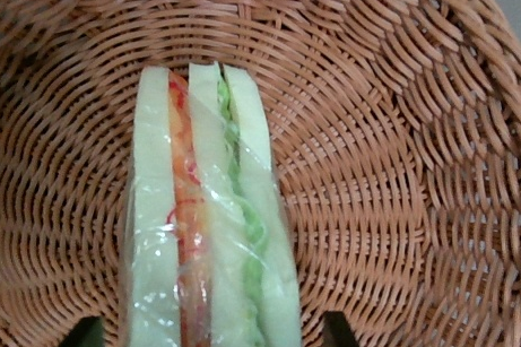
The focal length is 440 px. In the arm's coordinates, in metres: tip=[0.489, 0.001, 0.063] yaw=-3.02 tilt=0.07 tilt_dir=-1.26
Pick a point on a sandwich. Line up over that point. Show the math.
Sandwich: pixel (210, 275)
Spot straight below the gripper: (239, 318)
Offset right in the image ~ -0.004 m
Offset up in the image ~ 0.030 m
Image right, in the arm's axes = (cos(yaw), sin(yaw)) = (cos(-3.02), sin(-3.02)) = (-0.993, -0.121)
Image up, in the arm's axes = (-sin(yaw), cos(yaw)) = (0.121, -0.993)
Move = offset right * image right + offset up * image up = -0.004 * (-0.993, -0.121) + 0.030 * (0.121, -0.993) = (0.008, -0.029) m
New position = tip + move = (0.489, 0.001) + (0.008, -0.029) = (0.497, -0.028) m
Length of the move = sqrt(0.008**2 + (-0.029)**2) = 0.030 m
Already lined up (within 0.02 m)? 0.030 >= 0.02, so no
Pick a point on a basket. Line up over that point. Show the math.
Basket: pixel (416, 150)
Spot straight below the gripper: (239, 318)
Offset right in the image ~ 0.080 m
Offset up in the image ~ 0.060 m
Image right, in the arm's axes = (cos(yaw), sin(yaw)) = (cos(-3.02), sin(-3.02)) = (-0.993, -0.121)
Image up, in the arm's axes = (-sin(yaw), cos(yaw)) = (0.121, -0.993)
Move = offset right * image right + offset up * image up = 0.080 * (-0.993, -0.121) + 0.060 * (0.121, -0.993) = (-0.072, -0.069) m
New position = tip + move = (0.489, 0.001) + (-0.072, -0.069) = (0.417, -0.068) m
Length of the move = sqrt((-0.072)**2 + (-0.069)**2) = 0.100 m
Already lined up (within 0.02 m)? 0.100 >= 0.02, so no
